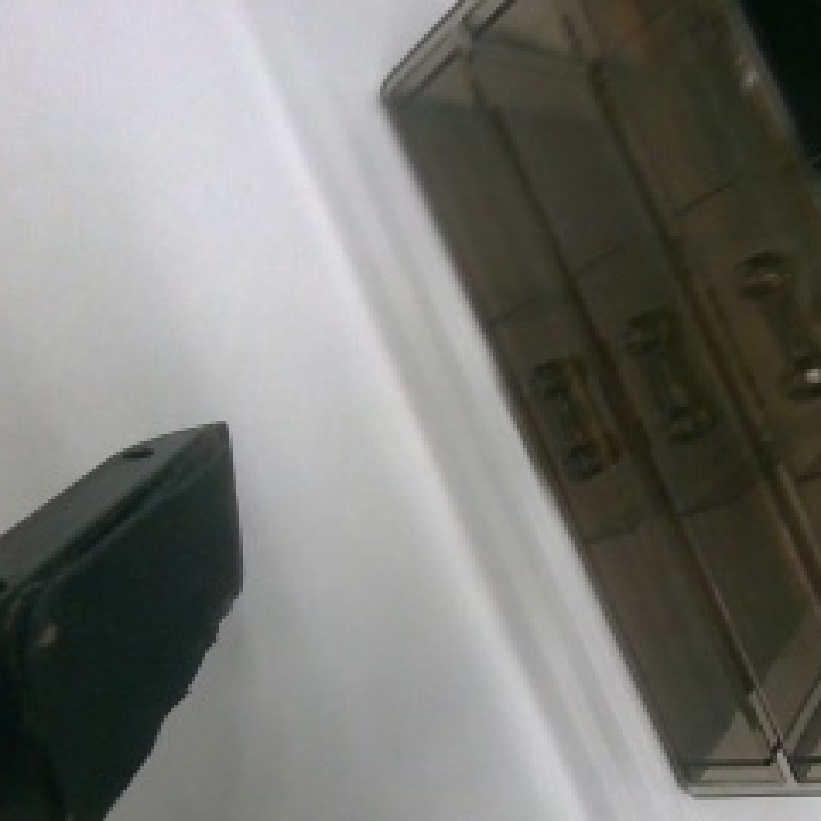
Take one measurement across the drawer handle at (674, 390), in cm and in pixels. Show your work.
Actual size ≈ 3.5 cm
Edge pixels: (643, 313), (693, 437)
Apparent size = √((693 - 643)² + (437 - 313)²) = 134 px
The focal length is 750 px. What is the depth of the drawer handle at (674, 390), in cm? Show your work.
Distance from the camera = focal length × actual size / apparent size = 750 × 3.5 / 134 = 19.6 cm
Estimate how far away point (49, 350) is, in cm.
13.9
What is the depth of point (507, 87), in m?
0.203
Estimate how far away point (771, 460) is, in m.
0.183
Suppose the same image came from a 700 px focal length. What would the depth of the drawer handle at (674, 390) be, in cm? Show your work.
Distance from the camera = focal length × actual size / apparent size = 700 × 3.5 / 134 = 18.3 cm
